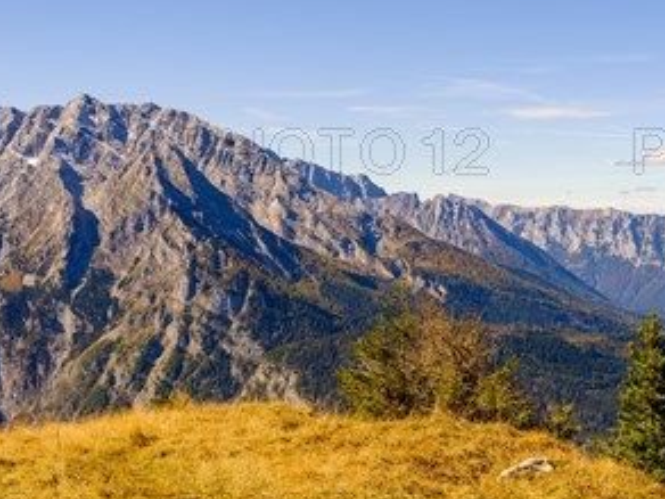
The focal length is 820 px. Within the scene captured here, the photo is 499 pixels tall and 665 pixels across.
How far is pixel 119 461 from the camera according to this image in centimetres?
2257

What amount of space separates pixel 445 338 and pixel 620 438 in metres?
22.7

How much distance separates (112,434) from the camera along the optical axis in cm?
2489

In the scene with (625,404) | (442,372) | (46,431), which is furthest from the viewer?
(625,404)

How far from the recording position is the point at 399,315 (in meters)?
44.1

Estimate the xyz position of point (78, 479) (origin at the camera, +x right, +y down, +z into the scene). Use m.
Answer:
(-6.23, 5.73, 20.66)

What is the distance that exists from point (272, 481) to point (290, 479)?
17.4 inches

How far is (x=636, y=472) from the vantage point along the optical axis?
61.7 ft

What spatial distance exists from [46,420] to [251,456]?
1095 cm

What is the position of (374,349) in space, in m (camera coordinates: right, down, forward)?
(2.17, 5.07, 40.65)

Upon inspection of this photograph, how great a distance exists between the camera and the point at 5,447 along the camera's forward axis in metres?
24.0

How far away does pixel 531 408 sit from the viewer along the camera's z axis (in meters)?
45.9

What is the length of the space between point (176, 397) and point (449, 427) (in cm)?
1224

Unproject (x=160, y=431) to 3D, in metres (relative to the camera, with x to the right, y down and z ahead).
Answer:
(-5.21, 5.62, 25.39)

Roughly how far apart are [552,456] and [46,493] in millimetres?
12323

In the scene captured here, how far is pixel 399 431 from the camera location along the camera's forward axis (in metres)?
23.5

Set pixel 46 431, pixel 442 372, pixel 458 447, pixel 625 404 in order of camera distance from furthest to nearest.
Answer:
pixel 625 404 → pixel 442 372 → pixel 46 431 → pixel 458 447

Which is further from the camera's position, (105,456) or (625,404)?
(625,404)

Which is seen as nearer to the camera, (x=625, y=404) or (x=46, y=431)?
(x=46, y=431)

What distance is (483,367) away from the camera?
41.5 m

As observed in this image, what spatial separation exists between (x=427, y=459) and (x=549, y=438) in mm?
4643

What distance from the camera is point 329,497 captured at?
59.9 feet
